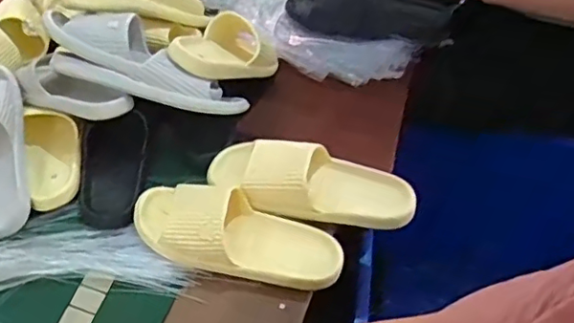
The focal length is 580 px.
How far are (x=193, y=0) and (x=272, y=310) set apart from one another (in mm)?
528

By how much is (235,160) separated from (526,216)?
676mm

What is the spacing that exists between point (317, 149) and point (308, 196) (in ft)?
0.245

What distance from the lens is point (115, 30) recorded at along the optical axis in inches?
30.34

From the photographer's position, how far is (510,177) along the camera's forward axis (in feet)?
3.813

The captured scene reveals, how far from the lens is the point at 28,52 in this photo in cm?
92.9

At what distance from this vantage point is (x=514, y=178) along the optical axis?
116.3 centimetres

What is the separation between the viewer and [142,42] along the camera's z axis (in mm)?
856

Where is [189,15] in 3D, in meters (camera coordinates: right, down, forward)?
(-0.164, -0.241, 0.949)

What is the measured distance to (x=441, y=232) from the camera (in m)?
1.254

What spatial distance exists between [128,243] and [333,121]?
0.476 m

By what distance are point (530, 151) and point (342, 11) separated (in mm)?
414

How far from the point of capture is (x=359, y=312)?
889mm

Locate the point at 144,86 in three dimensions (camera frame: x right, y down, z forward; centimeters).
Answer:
(-19.7, -10.4, 77.8)

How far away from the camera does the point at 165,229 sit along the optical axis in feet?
2.351

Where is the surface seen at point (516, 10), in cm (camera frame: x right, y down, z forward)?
(33.9, -23.3, 100.0)

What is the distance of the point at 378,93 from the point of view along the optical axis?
1.062 metres
